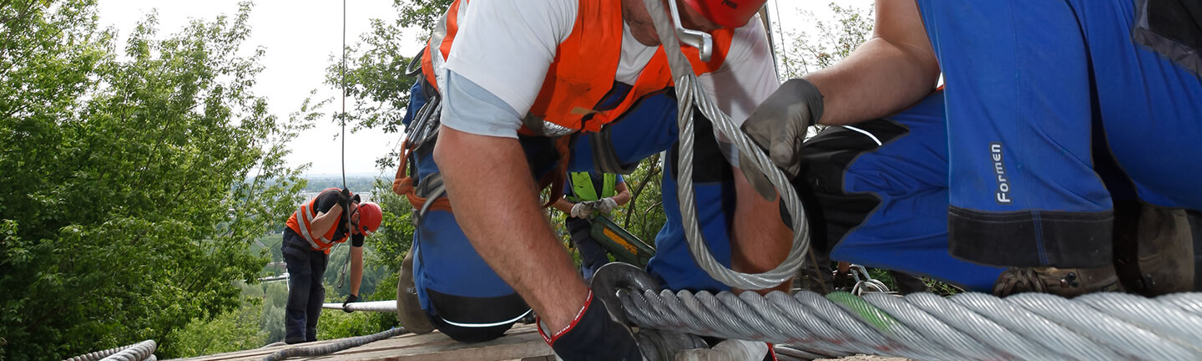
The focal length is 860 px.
Question: Please tell me the depth of the work boot at (1057, 281) as seen from the camera. Reply in plain English.
Answer: The distance between the lens and the work boot at (1057, 281) is 157cm.

Question: Range to point (1078, 271)? Reply in plain English.
Answer: The distance between the lens and point (1078, 271) is 155cm.

Question: How far into the scene is point (856, 236), counting from the camera? Reply in plain English.
Answer: The distance from the camera to point (856, 236) is 209cm.

Question: Which sits further from the lens, point (957, 4) or point (512, 170)? Reply in plain English.
Answer: Between point (957, 4) and point (512, 170), the one that lies farther from the camera is point (512, 170).

